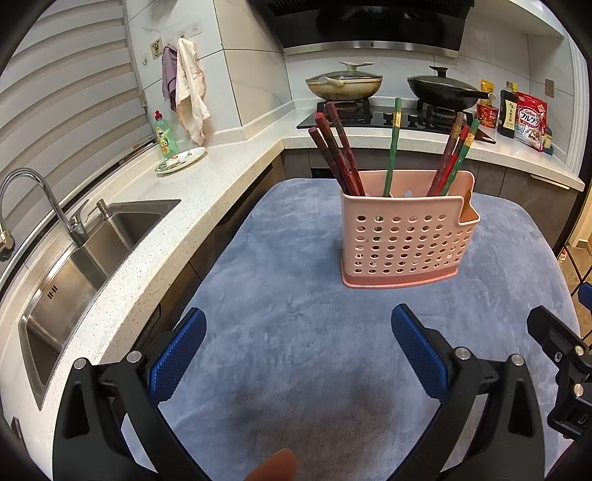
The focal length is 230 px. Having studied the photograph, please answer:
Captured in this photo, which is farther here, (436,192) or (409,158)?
(409,158)

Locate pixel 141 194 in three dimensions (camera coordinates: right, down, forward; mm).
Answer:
(-485, -143, 583)

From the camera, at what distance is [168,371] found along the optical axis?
2.61 inches

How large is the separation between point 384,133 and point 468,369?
0.722 meters

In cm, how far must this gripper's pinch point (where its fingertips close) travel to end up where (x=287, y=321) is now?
16.8

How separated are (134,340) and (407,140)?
2.628 feet

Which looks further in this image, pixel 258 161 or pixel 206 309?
pixel 258 161

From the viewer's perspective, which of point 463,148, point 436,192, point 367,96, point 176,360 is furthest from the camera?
point 367,96

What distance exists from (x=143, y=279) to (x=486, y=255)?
0.575 m

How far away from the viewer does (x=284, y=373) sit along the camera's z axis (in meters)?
0.231

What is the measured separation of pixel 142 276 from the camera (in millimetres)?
301

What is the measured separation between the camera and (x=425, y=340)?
7.6cm

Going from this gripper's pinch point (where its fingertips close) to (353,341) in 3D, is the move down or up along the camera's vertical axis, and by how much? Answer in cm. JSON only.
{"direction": "down", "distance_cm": 8.7}

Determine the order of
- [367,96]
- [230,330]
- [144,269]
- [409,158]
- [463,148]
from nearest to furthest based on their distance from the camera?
[463,148] < [230,330] < [144,269] < [409,158] < [367,96]

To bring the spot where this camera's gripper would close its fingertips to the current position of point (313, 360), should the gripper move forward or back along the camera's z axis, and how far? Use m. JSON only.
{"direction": "forward", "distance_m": 0.109}

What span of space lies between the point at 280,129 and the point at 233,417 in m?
0.866

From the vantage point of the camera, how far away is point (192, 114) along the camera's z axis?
2.237 ft

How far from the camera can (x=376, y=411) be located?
0.591 ft

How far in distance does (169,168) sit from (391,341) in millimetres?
801

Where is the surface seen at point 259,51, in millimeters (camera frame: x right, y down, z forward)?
(-158, -805, 715)

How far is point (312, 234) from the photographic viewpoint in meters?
0.404

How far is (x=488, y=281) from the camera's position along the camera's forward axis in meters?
0.261

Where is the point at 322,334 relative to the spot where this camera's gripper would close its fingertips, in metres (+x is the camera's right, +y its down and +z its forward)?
(0.032, 0.081, 0.132)

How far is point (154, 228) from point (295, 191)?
32.6cm

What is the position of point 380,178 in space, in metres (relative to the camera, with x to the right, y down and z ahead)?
(0.101, -0.075, 0.256)

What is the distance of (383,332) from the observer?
0.250m

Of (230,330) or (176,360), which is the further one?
(230,330)
